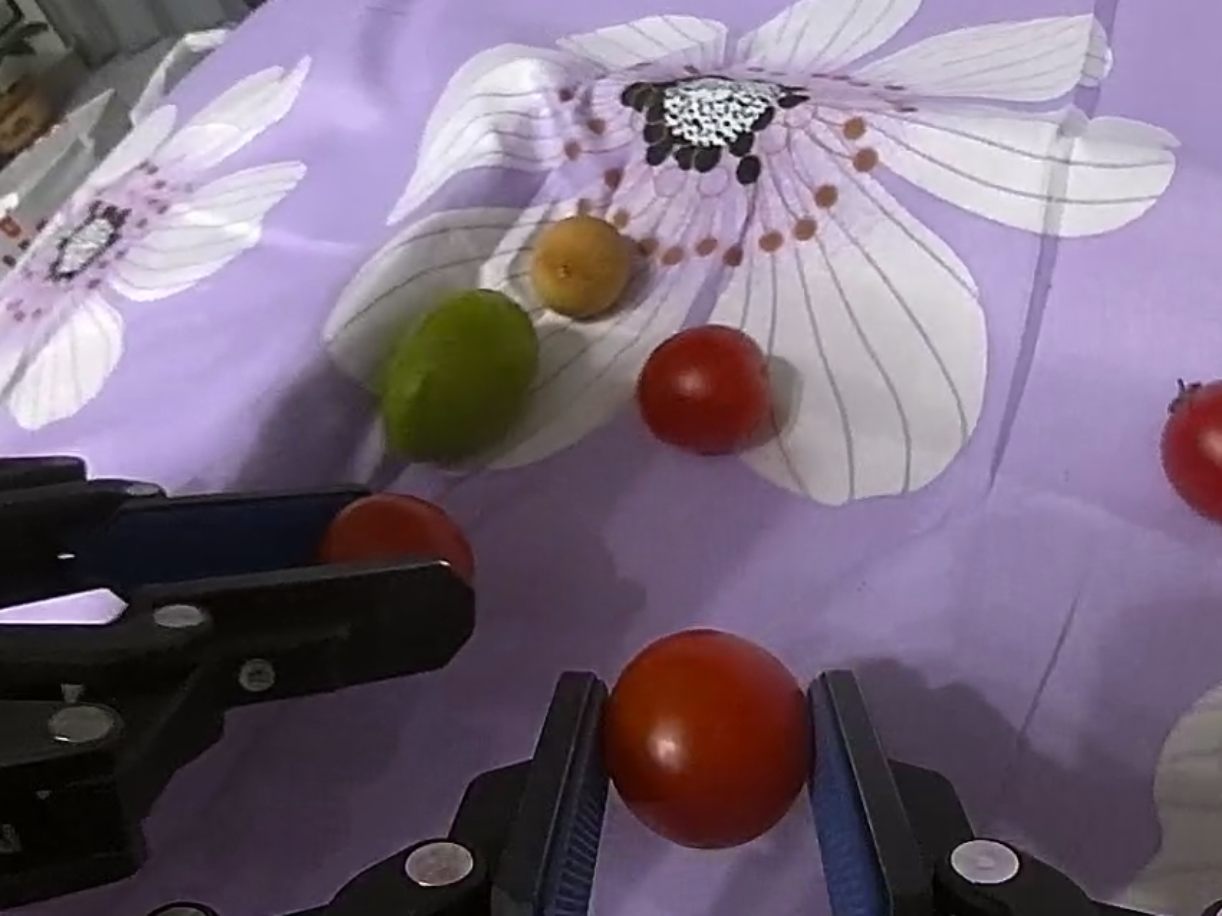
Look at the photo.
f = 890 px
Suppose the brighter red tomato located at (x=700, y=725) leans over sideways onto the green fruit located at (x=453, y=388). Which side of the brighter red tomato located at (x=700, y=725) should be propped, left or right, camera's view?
left

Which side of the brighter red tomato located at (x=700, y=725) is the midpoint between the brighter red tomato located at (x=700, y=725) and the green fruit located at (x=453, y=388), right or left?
left

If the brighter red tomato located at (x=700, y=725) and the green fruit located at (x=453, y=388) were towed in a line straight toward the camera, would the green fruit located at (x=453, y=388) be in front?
no

